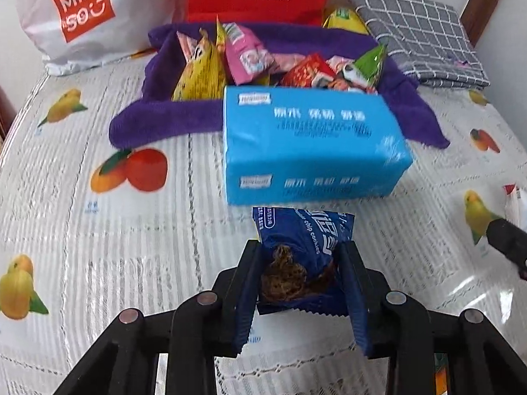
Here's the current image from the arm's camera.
Please tell me the depth of the white Miniso bag @ 104,23 as seen from the camera.
=> approx. 24.1 cm
Who is nearer to the camera, the purple towel @ 152,119 or the blue tissue pack @ 294,144?
=> the blue tissue pack
From the camera's point of view, which is nearer: the grey checked cloth @ 423,35 or the blue cookie packet @ 301,277?
=> the blue cookie packet
Length of the straight line joining the grey checked cloth @ 423,35 and the white Miniso bag @ 104,23?
=> approx. 57.5 cm
